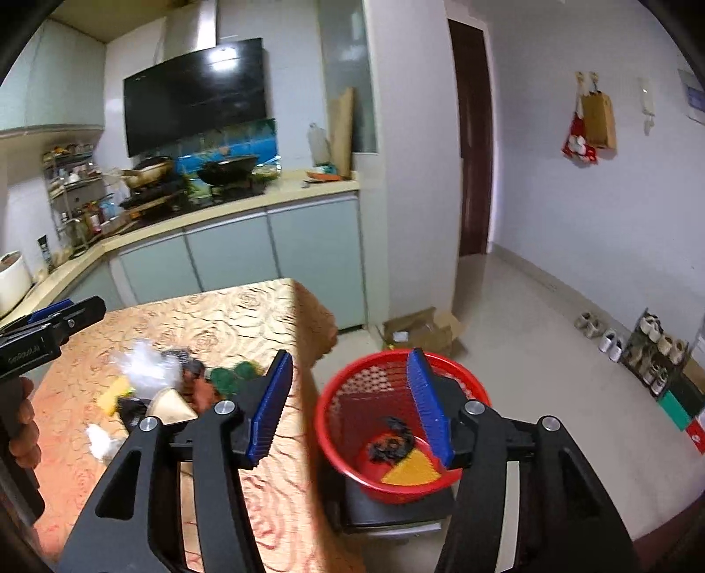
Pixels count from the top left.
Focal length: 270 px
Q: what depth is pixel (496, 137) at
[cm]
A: 170.2 cm
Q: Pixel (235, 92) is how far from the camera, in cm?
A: 105.7 cm
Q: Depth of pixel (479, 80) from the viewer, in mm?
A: 1450 mm
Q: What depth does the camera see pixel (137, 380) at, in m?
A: 0.242 m
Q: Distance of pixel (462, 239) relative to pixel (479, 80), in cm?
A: 136.2 cm
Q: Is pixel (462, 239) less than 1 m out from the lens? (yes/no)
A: no
